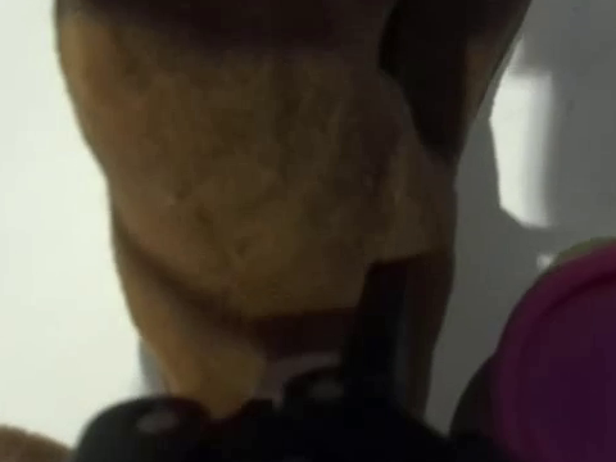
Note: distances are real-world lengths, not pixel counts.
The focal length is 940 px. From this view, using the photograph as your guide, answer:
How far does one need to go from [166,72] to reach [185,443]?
43 mm

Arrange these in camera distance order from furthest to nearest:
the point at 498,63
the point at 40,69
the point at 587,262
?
the point at 40,69 → the point at 498,63 → the point at 587,262

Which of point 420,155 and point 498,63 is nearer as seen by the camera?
point 420,155

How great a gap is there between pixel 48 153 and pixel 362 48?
116 mm

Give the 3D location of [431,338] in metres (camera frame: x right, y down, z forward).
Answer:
(0.022, 0.019, 0.165)

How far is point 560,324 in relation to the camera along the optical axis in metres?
0.154

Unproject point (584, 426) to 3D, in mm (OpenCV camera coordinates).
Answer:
(47, 33, 156)

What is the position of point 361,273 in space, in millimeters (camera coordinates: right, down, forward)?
(8, 6, 143)

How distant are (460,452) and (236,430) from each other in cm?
3.4

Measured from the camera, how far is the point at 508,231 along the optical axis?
0.680ft

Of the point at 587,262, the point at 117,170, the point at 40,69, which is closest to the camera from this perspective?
the point at 117,170

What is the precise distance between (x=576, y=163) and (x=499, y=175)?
0.69 inches

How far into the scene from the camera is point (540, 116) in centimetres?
20.2

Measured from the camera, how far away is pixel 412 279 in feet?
0.501

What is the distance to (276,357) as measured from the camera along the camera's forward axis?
0.482 ft

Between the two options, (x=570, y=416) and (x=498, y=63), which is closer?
(x=570, y=416)

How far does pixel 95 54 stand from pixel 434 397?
125mm

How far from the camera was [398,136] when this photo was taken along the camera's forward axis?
146 millimetres

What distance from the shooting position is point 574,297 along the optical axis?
153 millimetres

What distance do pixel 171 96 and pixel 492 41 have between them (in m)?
0.084

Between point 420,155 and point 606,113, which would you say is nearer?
point 420,155

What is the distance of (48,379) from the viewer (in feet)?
0.764

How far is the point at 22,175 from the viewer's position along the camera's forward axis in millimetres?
228
